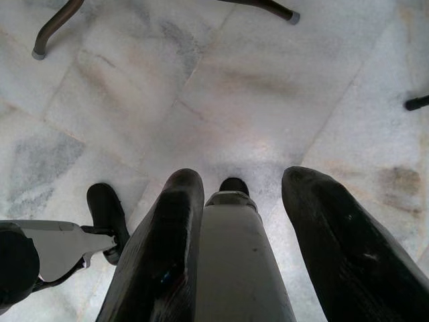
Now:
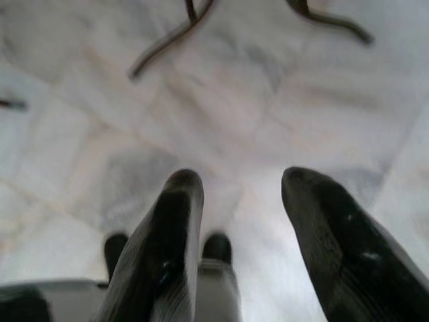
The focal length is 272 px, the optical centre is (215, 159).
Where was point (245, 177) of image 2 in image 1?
[152, 166]
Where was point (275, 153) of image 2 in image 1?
[184, 141]
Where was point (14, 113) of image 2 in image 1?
out of view
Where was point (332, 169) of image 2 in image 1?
[240, 158]
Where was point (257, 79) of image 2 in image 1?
[170, 60]
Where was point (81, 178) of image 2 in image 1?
out of view
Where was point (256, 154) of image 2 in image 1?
[164, 142]
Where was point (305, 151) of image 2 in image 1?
[214, 139]
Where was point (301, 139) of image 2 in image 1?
[211, 126]
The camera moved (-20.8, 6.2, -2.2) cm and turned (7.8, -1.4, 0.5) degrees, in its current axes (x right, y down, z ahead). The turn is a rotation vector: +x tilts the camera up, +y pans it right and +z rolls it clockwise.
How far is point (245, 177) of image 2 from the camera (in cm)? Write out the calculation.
In image 1: (152, 166)
Lens distortion: small
Corrected for the turn = (152, 166) rotated by (-7.8, 1.4, -0.5) degrees = (158, 204)
Shift in x = 158 - 245 = -87 px
Pixels from centre = 158 - 215 = -57 px
Depth = (focal length * move right - pixels from centre * move ahead) / shift = (272 * (-20.8) - (-57) * (-2.2)) / (-87) = (-5657.6 - 125.4) / (-87) = -5783 / (-87) = 66.5 cm
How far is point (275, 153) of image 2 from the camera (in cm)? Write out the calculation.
In image 1: (184, 141)
Lens distortion: small
Corrected for the turn = (184, 141) rotated by (-7.8, 1.4, -0.5) degrees = (191, 178)
Shift in x = 191 - 275 = -84 px
Pixels from centre = 191 - 215 = -24 px
Depth = (focal length * move right - pixels from centre * move ahead) / shift = (272 * (-20.8) - (-24) * (-2.2)) / (-84) = (-5657.6 - 52.8) / (-84) = -5710.4 / (-84) = 68.0 cm
